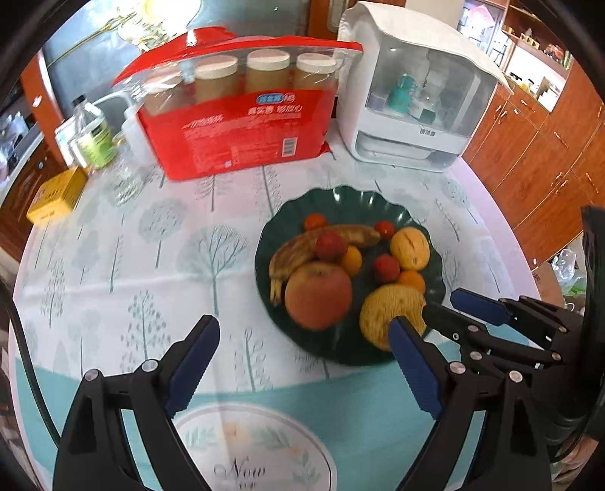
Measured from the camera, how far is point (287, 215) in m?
0.288

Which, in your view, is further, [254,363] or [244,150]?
[244,150]

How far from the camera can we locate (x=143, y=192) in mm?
324

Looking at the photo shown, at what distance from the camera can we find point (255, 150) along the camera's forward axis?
1.063 feet

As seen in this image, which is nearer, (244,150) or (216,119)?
(216,119)

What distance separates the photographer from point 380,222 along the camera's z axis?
0.976ft

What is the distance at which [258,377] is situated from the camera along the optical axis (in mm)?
217

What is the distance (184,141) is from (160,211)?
0.114 meters

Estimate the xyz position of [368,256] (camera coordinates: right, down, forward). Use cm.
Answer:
(8.4, 0.1, 28.4)

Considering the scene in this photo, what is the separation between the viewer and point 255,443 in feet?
0.588

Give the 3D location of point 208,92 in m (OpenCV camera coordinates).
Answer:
(-0.112, -0.197, 0.214)

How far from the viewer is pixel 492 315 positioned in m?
0.128

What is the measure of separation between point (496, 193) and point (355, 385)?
6.254 feet

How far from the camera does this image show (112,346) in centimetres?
20.5

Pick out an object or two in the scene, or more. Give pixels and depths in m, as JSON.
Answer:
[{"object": "counter", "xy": [151, 245], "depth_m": 0.278}, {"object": "scalloped dark-green plate", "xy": [370, 209], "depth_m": 0.312}]

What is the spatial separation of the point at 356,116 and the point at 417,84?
120 millimetres

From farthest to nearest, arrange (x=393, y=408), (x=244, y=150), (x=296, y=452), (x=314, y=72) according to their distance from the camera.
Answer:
(x=244, y=150) > (x=314, y=72) > (x=393, y=408) > (x=296, y=452)

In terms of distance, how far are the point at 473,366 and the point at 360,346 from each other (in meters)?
0.155
